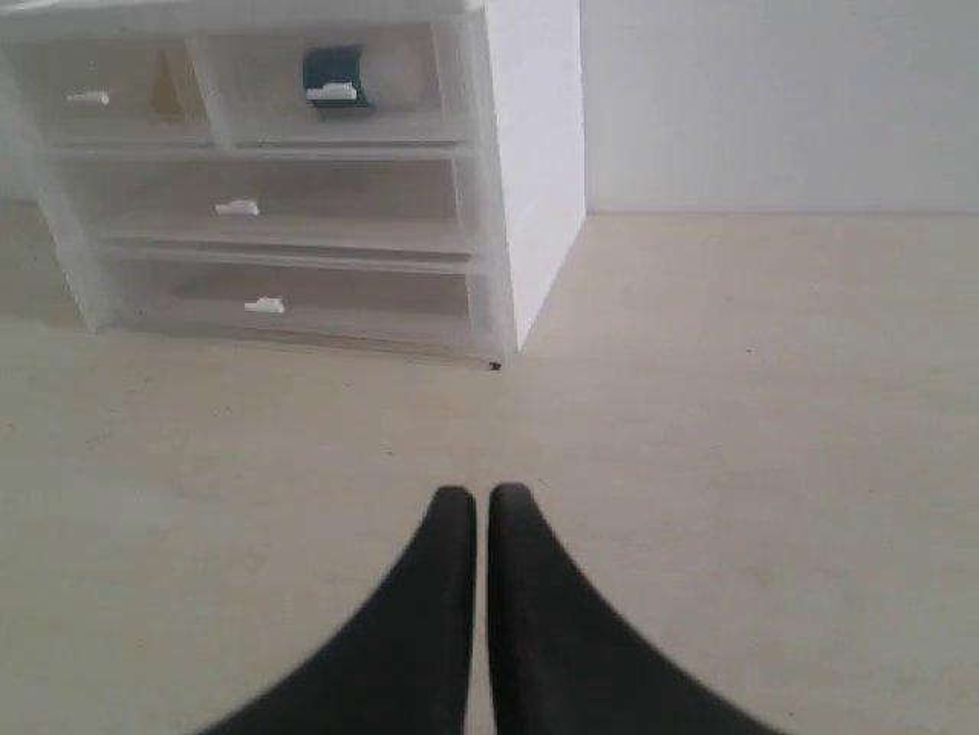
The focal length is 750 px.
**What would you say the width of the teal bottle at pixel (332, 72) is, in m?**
0.036m

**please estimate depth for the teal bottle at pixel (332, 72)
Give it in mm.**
446mm

